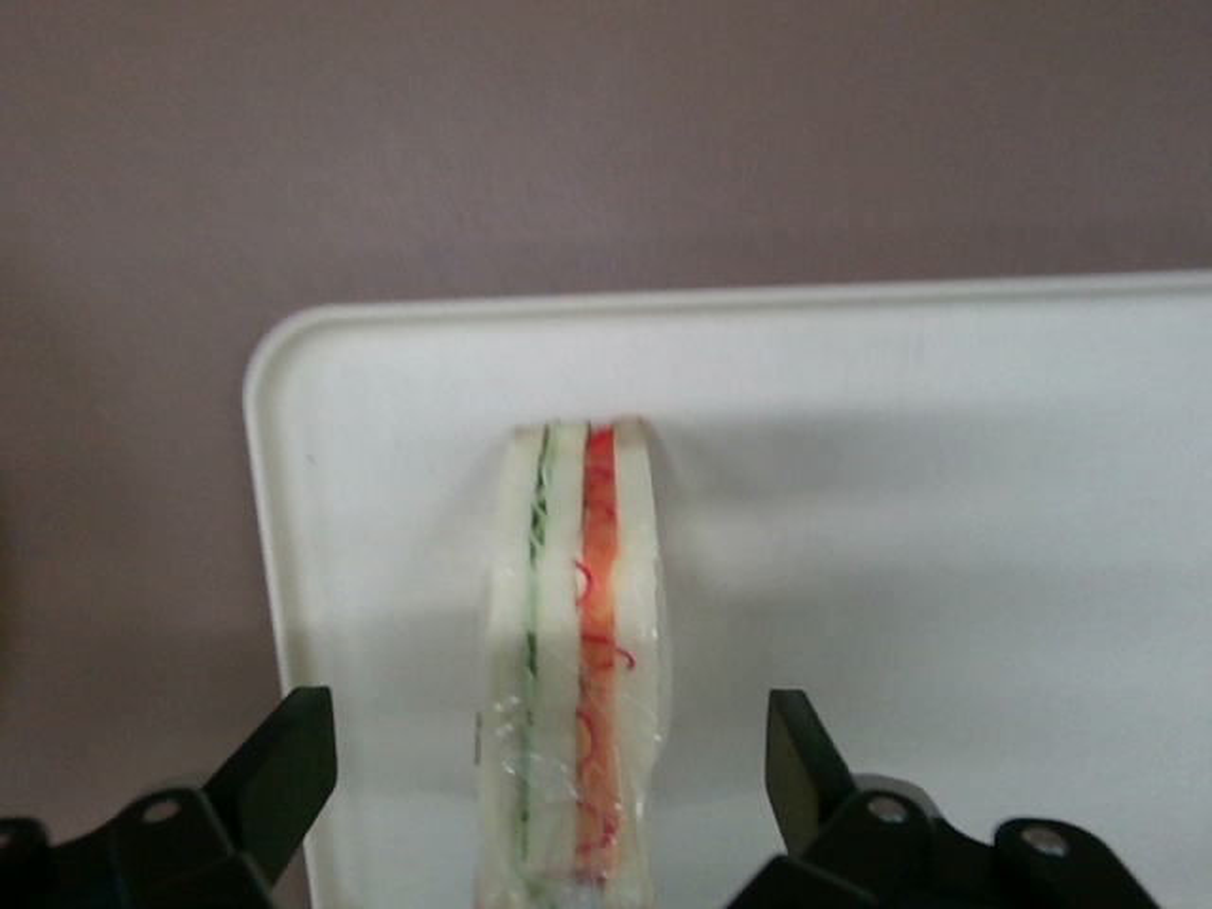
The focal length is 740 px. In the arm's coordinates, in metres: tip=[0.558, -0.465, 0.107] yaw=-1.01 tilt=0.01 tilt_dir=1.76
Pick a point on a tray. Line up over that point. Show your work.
Tray: at (936, 491)
Where the gripper would land: (565, 644)
Gap right in the picture ≈ 0.129 m
Gap up in the picture ≈ 0.025 m
Picture right, in the arm's axes = (cos(yaw), sin(yaw)) = (cos(-1.01), sin(-1.01)) = (0.532, -0.847)
Picture up, in the arm's axes = (-sin(yaw), cos(yaw)) = (0.847, 0.532)
Move = gap right × picture right + gap up × picture up = 0.129 × (0.532, -0.847) + 0.025 × (0.847, 0.532) = (0.090, -0.096) m
Target = tip + move = (0.558, -0.465) + (0.090, -0.096) = (0.648, -0.561) m
Length of the move = √(0.090² + (-0.096)²) = 0.132 m
Lined up to begin with (within 0.02 m)? 0.132 ≥ 0.02, so no
